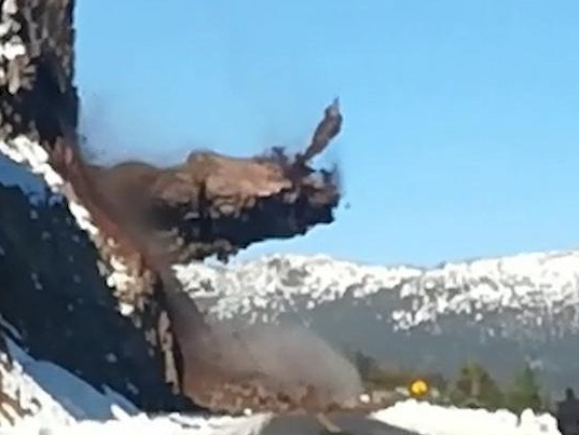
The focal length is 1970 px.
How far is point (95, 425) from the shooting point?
4666cm

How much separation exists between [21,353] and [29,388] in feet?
14.2

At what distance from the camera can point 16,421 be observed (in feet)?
139

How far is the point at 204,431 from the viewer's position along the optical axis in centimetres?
5508

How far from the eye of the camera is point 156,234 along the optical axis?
74505mm

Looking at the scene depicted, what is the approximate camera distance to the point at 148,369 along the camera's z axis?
66.5 metres

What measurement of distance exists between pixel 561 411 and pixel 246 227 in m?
35.9

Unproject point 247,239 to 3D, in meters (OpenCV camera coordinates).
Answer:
(-1.59, 0.82, 74.61)

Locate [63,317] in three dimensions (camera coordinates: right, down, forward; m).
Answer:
(-6.56, 2.91, 57.25)

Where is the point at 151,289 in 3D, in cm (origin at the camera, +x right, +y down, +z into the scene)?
(-468, 245, 6693)

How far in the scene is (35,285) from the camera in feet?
181

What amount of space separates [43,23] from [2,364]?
1745 cm

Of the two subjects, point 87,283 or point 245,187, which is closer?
point 87,283

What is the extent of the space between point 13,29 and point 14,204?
506 cm

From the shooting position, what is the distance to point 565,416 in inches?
1524

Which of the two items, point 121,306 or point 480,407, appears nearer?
point 121,306

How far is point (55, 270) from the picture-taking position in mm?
57005

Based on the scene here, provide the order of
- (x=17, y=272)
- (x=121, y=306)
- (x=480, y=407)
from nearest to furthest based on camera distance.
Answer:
(x=17, y=272) < (x=121, y=306) < (x=480, y=407)

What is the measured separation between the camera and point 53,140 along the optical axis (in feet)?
205

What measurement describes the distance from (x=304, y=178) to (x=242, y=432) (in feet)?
59.7

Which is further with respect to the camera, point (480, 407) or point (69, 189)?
point (480, 407)

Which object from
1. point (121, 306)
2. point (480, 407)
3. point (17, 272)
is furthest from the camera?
point (480, 407)

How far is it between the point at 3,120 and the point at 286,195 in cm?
1680
